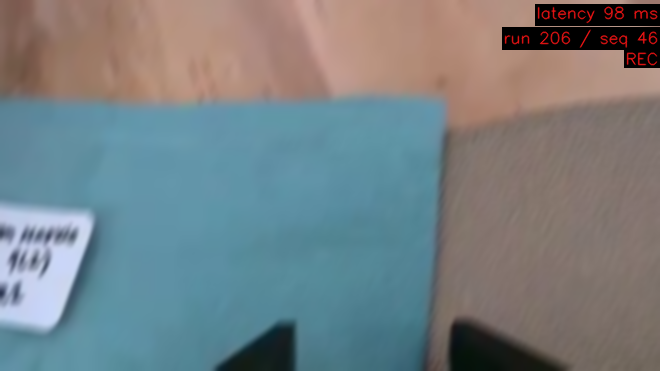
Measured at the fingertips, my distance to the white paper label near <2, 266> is 0.12 metres.
